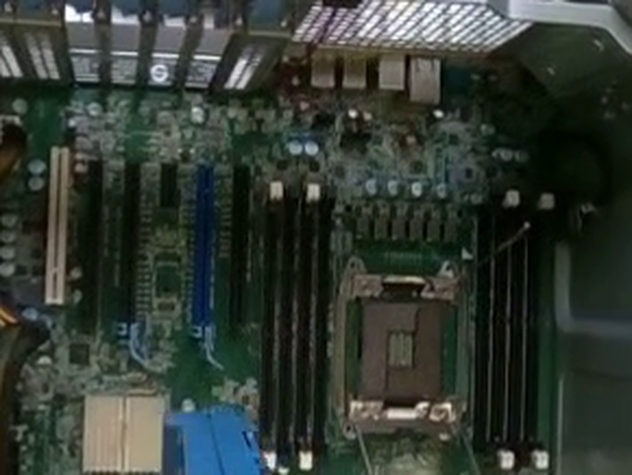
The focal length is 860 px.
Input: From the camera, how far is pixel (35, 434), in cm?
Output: 45.3
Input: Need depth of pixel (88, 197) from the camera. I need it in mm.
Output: 466
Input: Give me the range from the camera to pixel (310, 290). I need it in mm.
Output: 493
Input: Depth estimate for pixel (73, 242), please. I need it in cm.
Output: 46.1
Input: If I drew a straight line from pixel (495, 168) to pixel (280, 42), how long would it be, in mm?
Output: 181
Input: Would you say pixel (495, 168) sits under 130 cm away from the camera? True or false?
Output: True.
